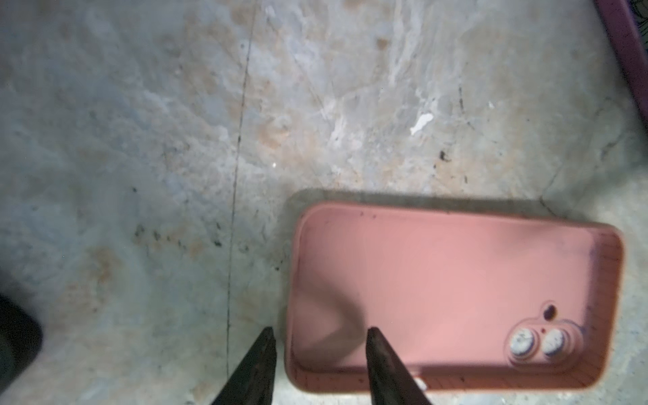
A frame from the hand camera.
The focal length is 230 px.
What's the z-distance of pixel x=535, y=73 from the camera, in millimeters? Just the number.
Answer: 97
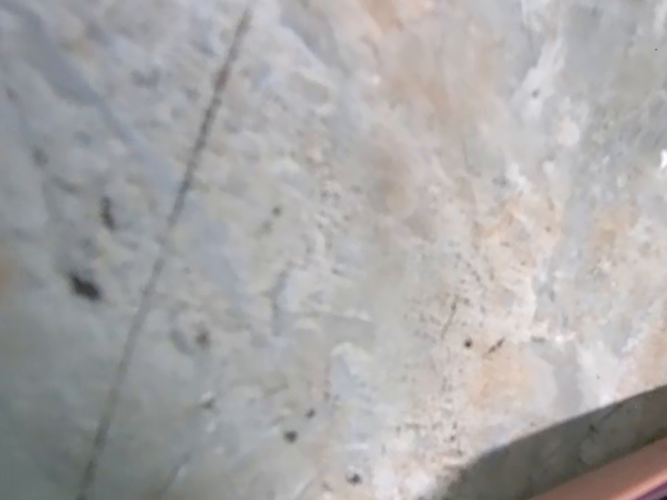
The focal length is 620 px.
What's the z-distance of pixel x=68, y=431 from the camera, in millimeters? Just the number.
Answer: 65
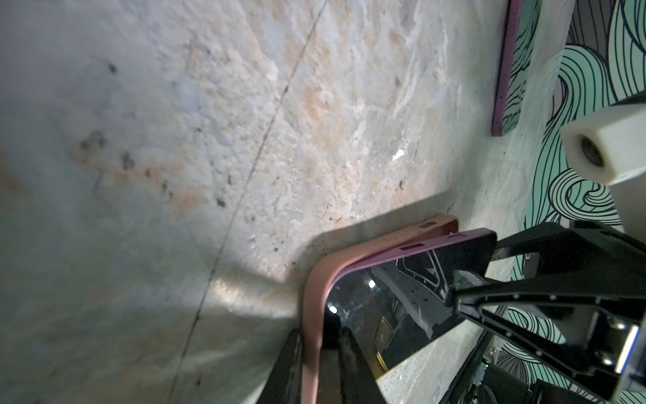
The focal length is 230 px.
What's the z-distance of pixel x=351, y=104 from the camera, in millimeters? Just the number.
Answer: 93
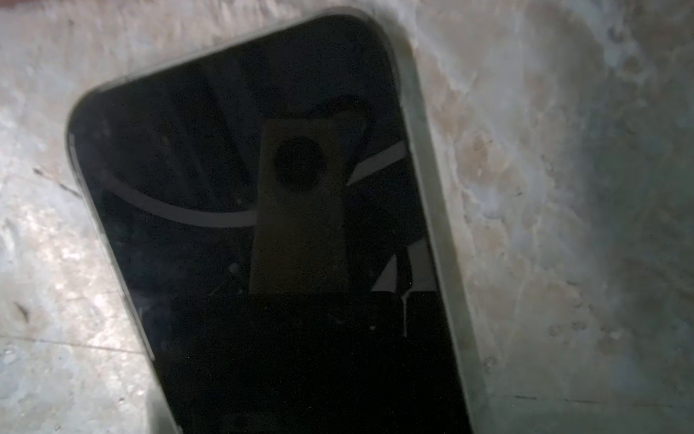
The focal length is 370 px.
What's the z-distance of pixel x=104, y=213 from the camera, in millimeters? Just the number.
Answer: 75
